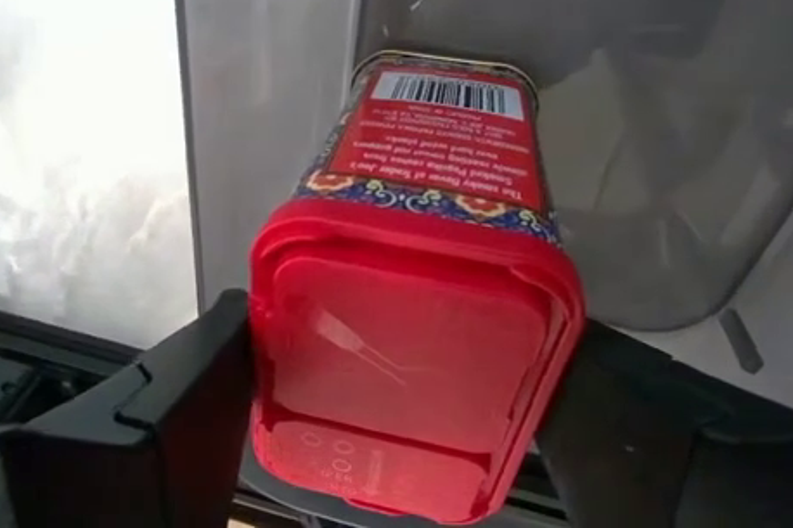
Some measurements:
Does the right half of the photo contain less or more of the grey tray at pixel (x=740, y=111) than the left half? -> more
Suppose a robot must pull the grey tray at pixel (x=740, y=111), not push it, so it ends up further off-centre in the image. Which side of the grey tray at pixel (x=740, y=111) should the gripper hold, left or right? -> right
